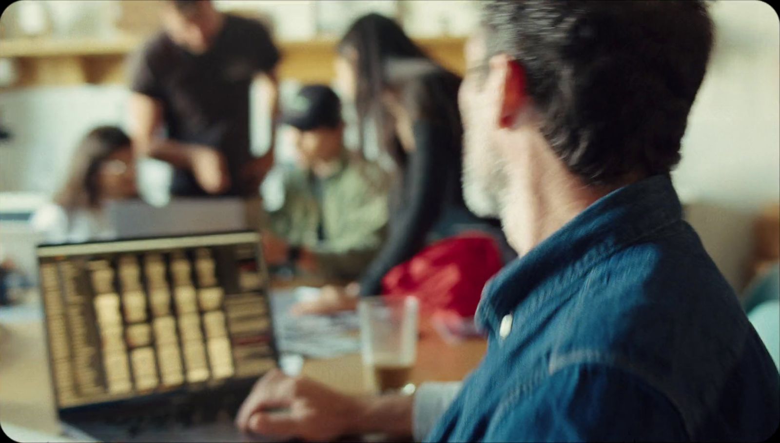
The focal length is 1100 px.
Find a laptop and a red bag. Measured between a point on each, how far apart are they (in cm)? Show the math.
Laptop: pixel (177, 216), depth ~ 231.6 cm
Red bag: pixel (446, 274), depth ~ 234.3 cm
Offset in the image plane ~ 58.3 cm
Depth offset = 234.3 - 231.6 = 2.7 cm
Total distance = sqrt(offset in the image plane**2 + depth offset**2) = sqrt(58.3**2 + 2.7**2) = 58.4 cm
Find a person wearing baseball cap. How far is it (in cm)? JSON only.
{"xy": [323, 194], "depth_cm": 392.6}
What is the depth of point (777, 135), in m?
3.66
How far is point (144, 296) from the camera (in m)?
1.89
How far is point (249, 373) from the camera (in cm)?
190.5
